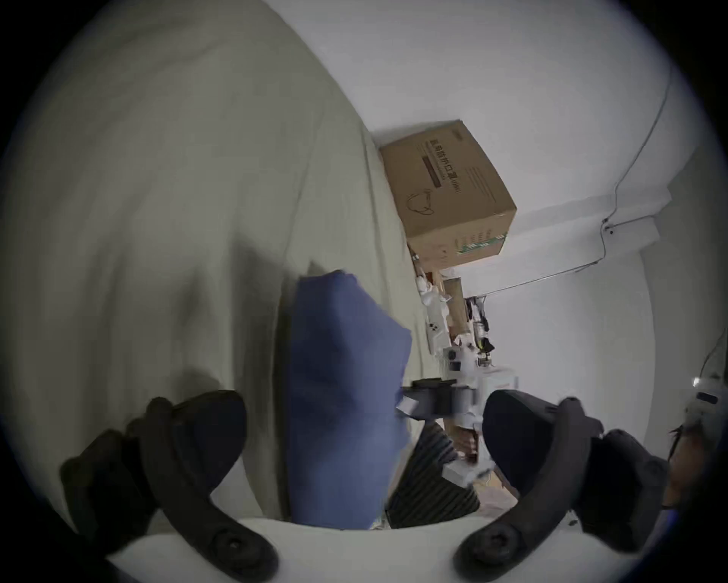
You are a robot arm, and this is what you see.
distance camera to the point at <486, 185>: 74.8cm
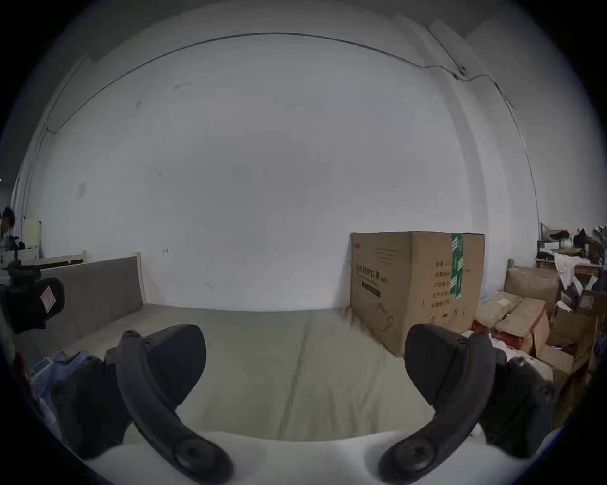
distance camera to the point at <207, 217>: 102.6cm
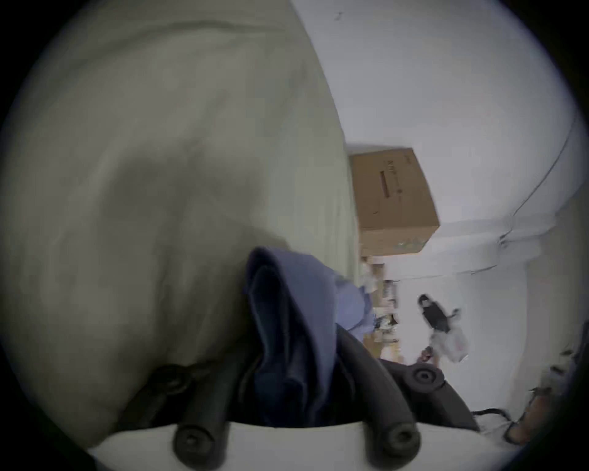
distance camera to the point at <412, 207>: 85.1cm
